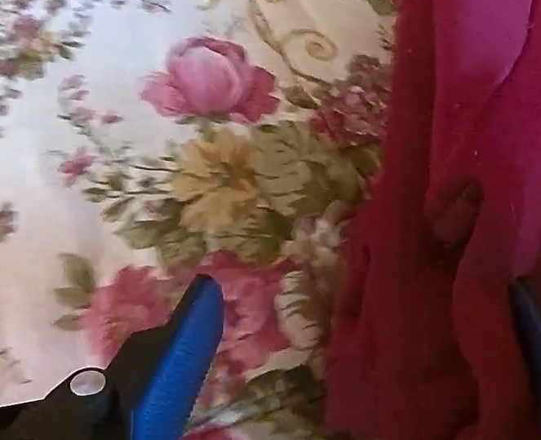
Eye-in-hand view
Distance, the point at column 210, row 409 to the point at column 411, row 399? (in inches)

About 2.6 in.

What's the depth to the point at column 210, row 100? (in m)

About 0.224 m.

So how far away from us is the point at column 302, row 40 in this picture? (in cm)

About 24.7 cm.

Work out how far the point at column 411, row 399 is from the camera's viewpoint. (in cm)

About 10.6 cm.

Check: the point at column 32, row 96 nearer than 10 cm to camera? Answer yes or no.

No.

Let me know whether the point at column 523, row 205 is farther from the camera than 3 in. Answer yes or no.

Yes.

